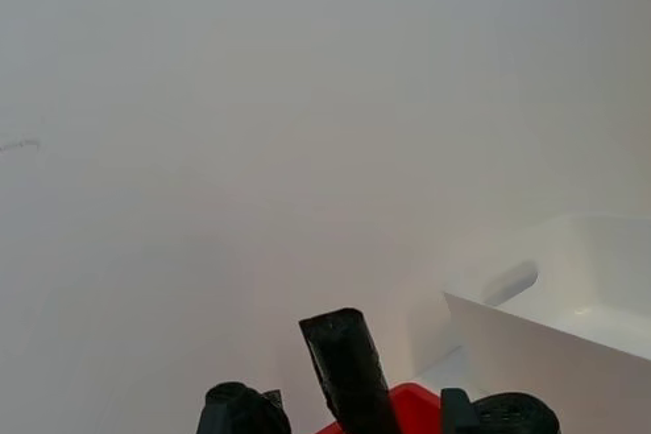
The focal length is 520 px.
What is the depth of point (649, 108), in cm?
68.4
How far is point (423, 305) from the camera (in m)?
0.564
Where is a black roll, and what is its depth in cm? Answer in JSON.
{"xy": [339, 339], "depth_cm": 36.1}
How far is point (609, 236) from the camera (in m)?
0.528
